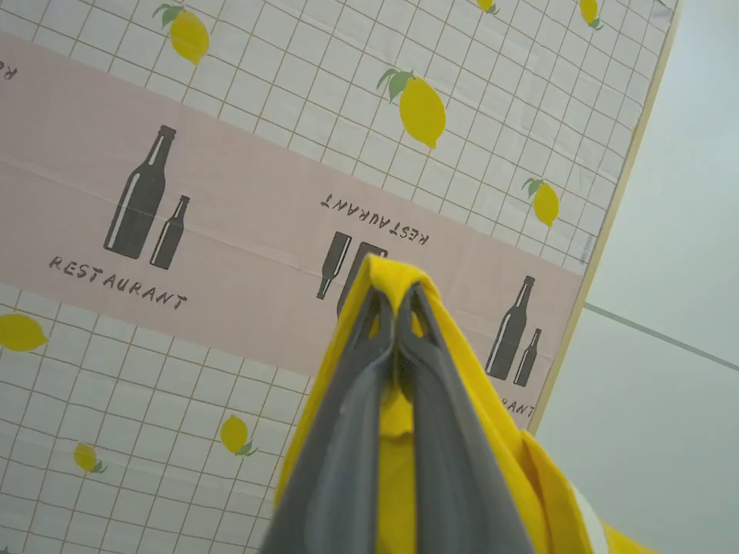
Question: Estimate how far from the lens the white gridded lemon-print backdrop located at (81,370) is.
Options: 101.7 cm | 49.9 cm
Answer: 49.9 cm

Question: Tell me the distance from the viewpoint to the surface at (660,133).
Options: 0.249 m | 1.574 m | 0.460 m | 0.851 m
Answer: 0.851 m

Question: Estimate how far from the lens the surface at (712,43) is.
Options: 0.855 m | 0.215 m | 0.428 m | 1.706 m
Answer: 0.855 m

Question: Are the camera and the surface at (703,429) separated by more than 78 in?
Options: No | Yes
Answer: No

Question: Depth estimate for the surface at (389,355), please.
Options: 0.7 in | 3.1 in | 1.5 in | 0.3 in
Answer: 3.1 in

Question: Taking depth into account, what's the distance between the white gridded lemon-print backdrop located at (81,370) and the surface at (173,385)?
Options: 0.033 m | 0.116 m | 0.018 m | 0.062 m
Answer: 0.116 m

